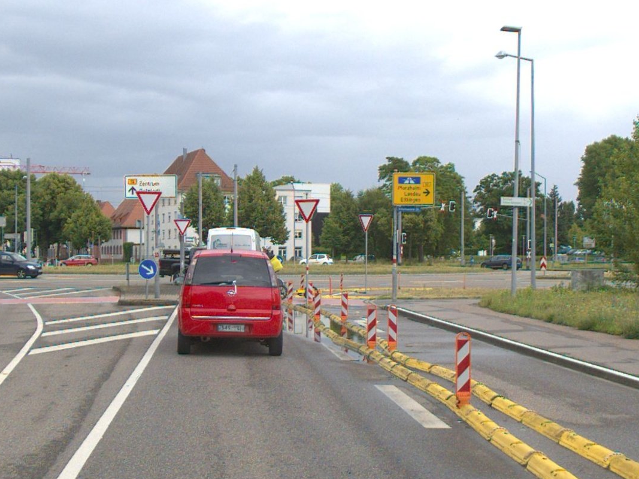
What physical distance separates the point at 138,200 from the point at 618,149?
57.2 ft

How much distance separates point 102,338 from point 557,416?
10.2 metres

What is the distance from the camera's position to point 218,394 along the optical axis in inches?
417

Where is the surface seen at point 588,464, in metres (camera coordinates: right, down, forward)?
(2.00, 1.60, 7.26)

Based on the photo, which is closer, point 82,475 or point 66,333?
point 82,475

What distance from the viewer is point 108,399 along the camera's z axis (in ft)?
33.0

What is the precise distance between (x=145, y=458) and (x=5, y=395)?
12.9 ft

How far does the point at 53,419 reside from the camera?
8.83 meters

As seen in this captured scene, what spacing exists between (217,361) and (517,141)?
18.3 m

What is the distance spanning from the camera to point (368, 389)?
1127cm

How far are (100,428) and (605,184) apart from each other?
1152 inches

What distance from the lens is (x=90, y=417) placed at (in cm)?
897

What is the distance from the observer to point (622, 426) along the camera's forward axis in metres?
9.06

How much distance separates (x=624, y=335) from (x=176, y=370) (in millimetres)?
8652

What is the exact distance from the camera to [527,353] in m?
16.2

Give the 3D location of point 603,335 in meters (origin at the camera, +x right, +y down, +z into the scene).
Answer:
(5.24, 1.68, 18.08)

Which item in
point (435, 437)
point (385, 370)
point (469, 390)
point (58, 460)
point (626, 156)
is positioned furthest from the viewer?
point (626, 156)

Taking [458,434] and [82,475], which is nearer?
[82,475]

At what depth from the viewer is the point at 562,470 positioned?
672 cm

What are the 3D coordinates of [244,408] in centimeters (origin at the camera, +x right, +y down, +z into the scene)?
(-77, 164, 978)

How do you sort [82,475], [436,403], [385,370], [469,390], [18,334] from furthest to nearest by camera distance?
[18,334], [385,370], [469,390], [436,403], [82,475]

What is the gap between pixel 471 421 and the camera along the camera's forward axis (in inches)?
362

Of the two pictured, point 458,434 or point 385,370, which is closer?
point 458,434
